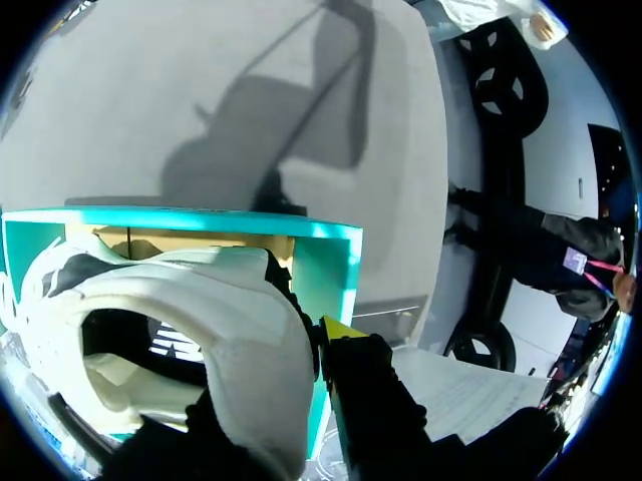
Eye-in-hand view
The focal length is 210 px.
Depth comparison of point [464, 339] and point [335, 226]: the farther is point [464, 339].
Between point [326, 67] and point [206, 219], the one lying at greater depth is point [326, 67].
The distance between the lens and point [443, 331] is 157.3 centimeters.
